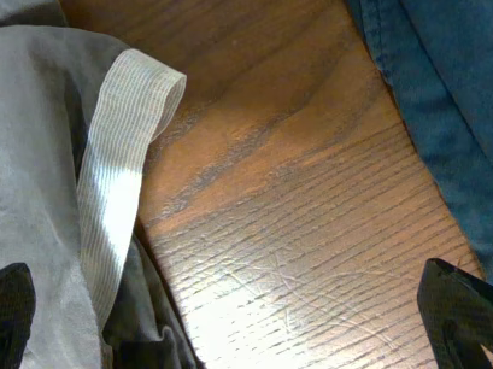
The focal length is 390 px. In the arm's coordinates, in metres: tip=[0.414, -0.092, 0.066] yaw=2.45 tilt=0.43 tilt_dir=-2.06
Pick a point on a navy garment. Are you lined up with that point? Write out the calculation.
Navy garment: at (482, 9)
Going straight down, the gripper lands at: (239, 228)
Gap right in the image: about 0.096 m
Gap up in the image: about 0.091 m
Image right, in the arm's axes = (cos(yaw), sin(yaw)) = (cos(2.45), sin(2.45)) = (-0.770, 0.638)
Image up, in the arm's axes = (-sin(yaw), cos(yaw)) = (-0.638, -0.770)
Move = gap right * image right + gap up * image up = 0.096 * (-0.770, 0.638) + 0.091 * (-0.638, -0.770) = (-0.132, -0.009) m
New position = tip + move = (0.414, -0.092) + (-0.132, -0.009) = (0.282, -0.101) m
Length of the move = sqrt((-0.132)^2 + (-0.009)^2) = 0.132 m
Lined up (within 0.02 m)? 0.132 >= 0.02, so no
